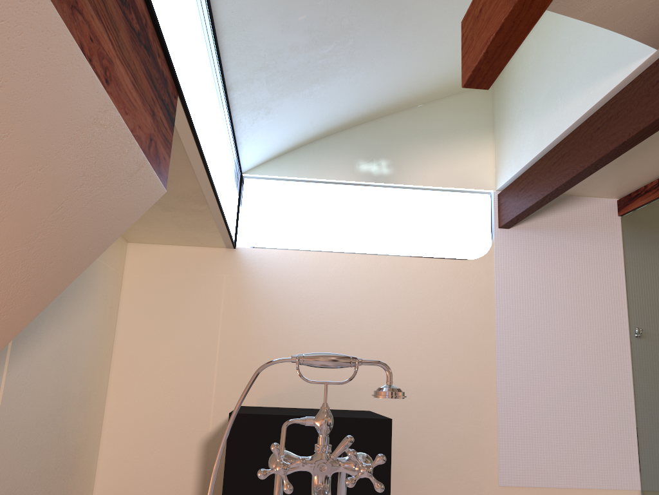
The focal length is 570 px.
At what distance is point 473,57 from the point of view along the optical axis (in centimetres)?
201

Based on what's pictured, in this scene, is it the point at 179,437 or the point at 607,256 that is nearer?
the point at 179,437

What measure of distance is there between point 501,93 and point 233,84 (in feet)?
8.21

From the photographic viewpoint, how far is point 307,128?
4307 millimetres

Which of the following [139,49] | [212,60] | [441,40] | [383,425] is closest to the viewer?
[139,49]

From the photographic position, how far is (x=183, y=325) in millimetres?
4187

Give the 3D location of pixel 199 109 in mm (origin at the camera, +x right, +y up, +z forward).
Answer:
(-606, 744, 2650)

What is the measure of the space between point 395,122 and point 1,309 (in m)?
3.74

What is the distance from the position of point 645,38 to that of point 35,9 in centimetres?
248

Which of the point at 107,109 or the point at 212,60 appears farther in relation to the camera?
the point at 212,60

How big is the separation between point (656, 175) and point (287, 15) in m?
2.98

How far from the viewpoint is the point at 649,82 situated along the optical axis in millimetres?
2730

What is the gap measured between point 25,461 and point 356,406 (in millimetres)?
2177

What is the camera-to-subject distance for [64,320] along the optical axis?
3168 millimetres

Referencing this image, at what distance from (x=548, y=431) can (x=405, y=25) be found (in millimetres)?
3037

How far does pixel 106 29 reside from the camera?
124 cm

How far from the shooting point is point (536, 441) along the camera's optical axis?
13.9 ft

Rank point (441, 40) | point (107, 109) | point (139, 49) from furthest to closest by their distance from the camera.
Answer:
point (441, 40), point (139, 49), point (107, 109)

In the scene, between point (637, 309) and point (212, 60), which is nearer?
point (212, 60)

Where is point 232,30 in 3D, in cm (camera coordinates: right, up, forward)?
(-47, 115, 275)

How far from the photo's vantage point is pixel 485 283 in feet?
14.6

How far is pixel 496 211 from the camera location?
4595mm

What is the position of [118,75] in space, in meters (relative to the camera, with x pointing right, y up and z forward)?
(-0.49, 0.46, 1.33)
